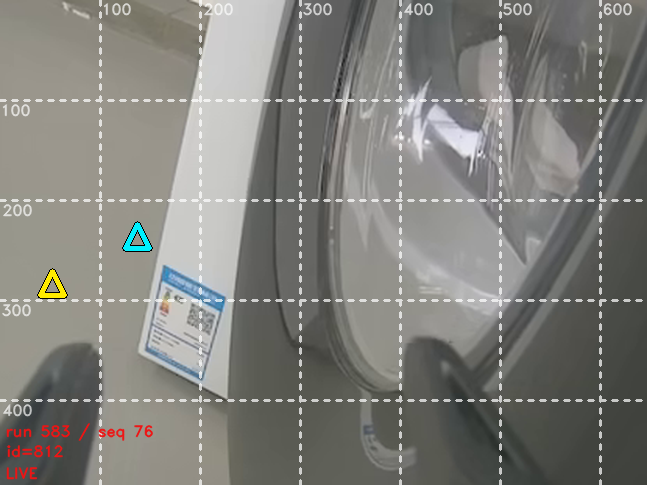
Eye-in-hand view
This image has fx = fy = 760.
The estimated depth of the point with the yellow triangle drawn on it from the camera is 74.2 cm.
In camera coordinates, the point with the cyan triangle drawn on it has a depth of 85.2 cm.
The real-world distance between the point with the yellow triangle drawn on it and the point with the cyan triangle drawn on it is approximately 13.5 cm.
